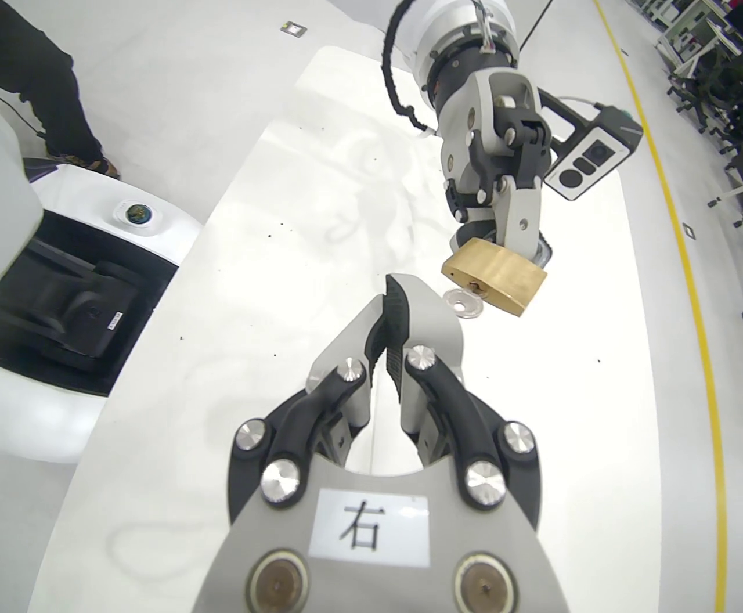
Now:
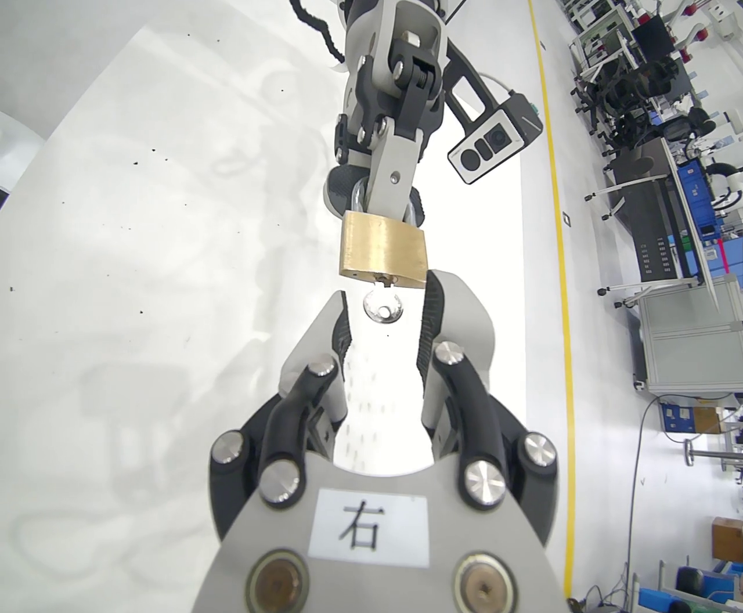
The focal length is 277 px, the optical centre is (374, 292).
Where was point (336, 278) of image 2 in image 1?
hidden
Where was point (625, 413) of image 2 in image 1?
out of view
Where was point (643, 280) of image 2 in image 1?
out of view
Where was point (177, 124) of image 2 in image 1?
[298, 203]
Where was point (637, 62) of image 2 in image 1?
[739, 47]
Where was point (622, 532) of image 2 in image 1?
out of view
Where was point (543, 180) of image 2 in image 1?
[652, 191]
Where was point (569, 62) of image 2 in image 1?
[658, 62]
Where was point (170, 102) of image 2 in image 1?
[292, 186]
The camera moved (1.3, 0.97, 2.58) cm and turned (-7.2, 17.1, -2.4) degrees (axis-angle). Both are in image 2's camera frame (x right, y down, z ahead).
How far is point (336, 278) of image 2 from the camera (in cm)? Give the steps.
Same point in image 1: hidden, so can't triangulate
Depth ≈ 29.6 cm
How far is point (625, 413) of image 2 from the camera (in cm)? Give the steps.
Same point in image 1: out of view, so can't triangulate
Depth ≈ 206.6 cm
